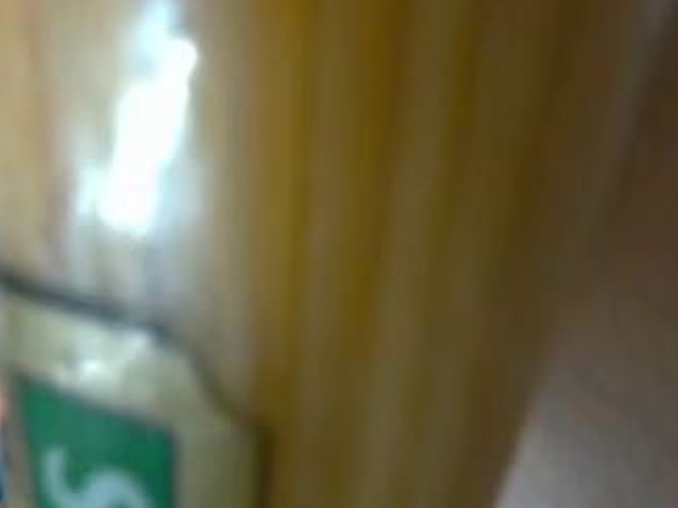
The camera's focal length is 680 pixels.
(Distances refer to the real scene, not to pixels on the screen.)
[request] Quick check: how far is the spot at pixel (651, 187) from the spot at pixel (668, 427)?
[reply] Approx. 15.2 cm.
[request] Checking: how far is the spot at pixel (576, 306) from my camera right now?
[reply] Approx. 46.4 cm.
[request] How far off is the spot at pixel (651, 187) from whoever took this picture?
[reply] Approx. 45.7 cm.
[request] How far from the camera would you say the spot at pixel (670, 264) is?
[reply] Approx. 42.4 cm.
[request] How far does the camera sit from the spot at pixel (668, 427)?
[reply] Approx. 38.5 cm.
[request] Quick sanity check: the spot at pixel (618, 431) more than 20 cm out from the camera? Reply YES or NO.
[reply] YES.
